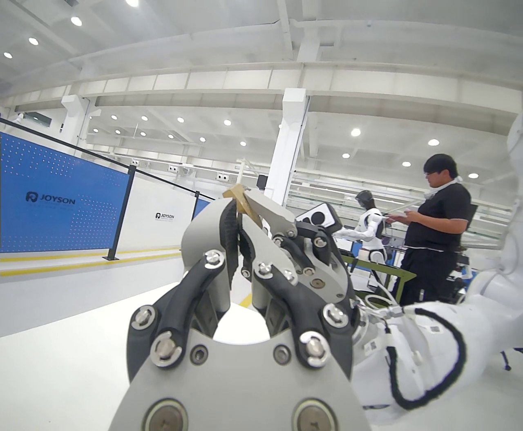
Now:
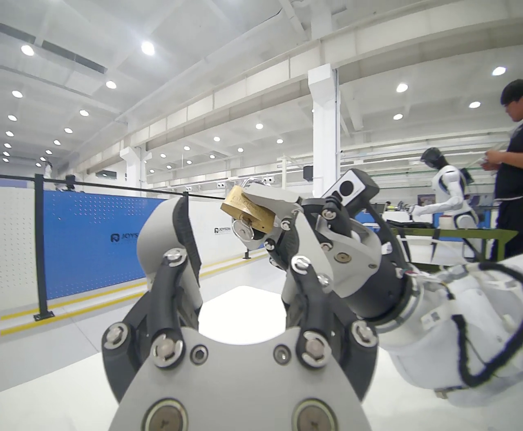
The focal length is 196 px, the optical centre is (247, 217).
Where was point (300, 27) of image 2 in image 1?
[290, 45]
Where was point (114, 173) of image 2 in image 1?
[48, 119]
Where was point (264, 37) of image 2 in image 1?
[255, 39]
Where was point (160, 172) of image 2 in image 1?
[105, 135]
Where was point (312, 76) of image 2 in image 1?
[288, 94]
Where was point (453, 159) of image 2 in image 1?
[378, 203]
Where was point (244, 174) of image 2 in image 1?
[200, 165]
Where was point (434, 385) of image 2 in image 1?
[358, 403]
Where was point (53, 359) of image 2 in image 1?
out of view
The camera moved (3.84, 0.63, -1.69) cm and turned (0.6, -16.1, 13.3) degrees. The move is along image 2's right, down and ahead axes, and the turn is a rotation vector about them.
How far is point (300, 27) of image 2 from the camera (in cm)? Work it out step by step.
Match in image 1: (290, 45)
Lens distortion: too large to triangulate
Depth by eye ≈ 347.3 cm
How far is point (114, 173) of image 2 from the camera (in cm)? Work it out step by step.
Match in image 1: (48, 119)
Lens distortion: too large to triangulate
Depth by eye ≈ 679.0 cm
